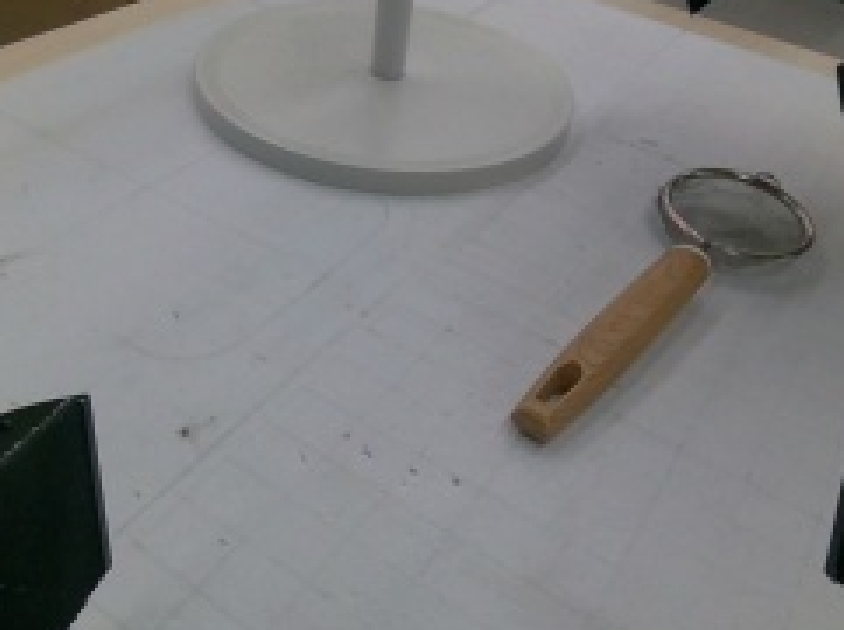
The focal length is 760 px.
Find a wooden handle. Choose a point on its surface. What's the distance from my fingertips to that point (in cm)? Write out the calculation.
Where the fingertips would meet: at (457, 439), depth ≈ 11.4 cm
Wooden handle: at (632, 323), depth ≈ 28.7 cm
Ahead = object depth − fingertip depth = 28.7 − 11.4 = 17.3 cm
Right of the fingertips ≈ 8.1 cm
Down from the fingertips ≈ -3.2 cm
Total distance = √(ahead² + right² + down²) = √(17.3² + 8.1² + (-3.2)²) = 19.4 cm
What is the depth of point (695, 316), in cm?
32.3
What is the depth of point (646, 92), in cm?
47.8
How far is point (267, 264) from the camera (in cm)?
31.6
